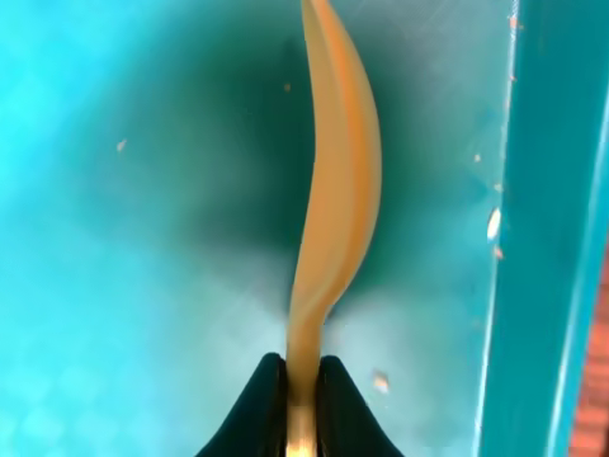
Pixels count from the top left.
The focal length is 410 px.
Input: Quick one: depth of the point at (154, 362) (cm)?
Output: 12.0 cm from the camera.
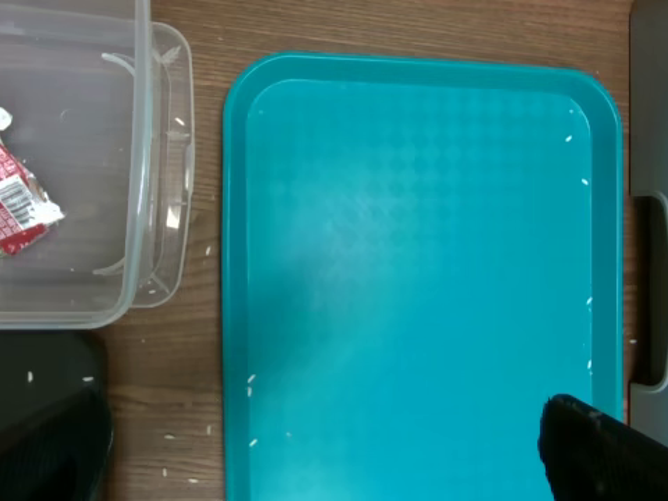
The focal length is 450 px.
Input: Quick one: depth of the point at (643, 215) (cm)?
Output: 37.3 cm from the camera.
